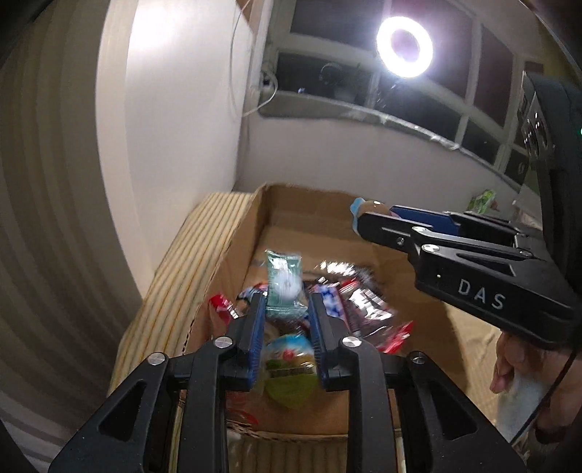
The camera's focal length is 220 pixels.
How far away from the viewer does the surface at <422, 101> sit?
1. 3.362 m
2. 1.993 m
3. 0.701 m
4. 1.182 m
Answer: 4. 1.182 m
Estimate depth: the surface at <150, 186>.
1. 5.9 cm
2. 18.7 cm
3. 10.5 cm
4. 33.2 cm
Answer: 2. 18.7 cm
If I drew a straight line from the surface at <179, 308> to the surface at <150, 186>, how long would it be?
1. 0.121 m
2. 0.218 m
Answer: 1. 0.121 m
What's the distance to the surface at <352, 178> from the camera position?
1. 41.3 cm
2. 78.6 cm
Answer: 2. 78.6 cm
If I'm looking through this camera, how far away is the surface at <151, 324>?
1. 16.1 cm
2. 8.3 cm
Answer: 1. 16.1 cm
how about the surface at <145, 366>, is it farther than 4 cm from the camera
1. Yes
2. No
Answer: 1. Yes
